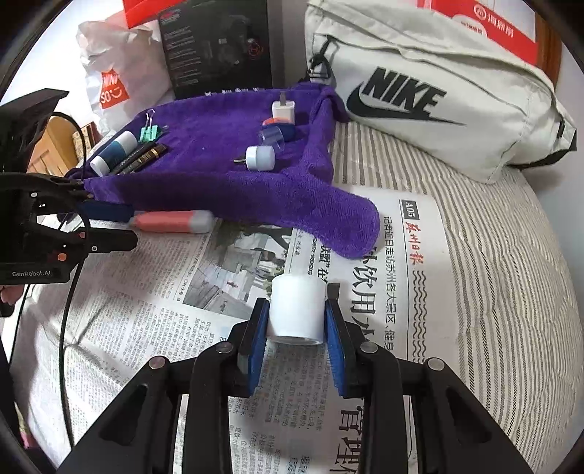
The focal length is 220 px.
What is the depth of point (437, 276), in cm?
13.1
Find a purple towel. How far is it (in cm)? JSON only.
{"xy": [211, 130], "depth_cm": 25.2}
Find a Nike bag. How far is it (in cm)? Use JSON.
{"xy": [410, 73], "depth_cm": 15.8}
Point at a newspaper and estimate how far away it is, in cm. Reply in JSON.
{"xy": [142, 303], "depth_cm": 12.7}
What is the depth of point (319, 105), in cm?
22.9
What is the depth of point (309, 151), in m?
0.155
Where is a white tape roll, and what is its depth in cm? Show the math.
Location: (296, 303)
Opposite edges: (269, 308), (323, 310)
Apparent size = sqrt((323 - 269)**2 + (310 - 308)**2) = 54 px
Real size ~ 2.6 cm
Distance = focal length * real size / apparent size = 220 * 2.6 / 54 = 10.6 cm
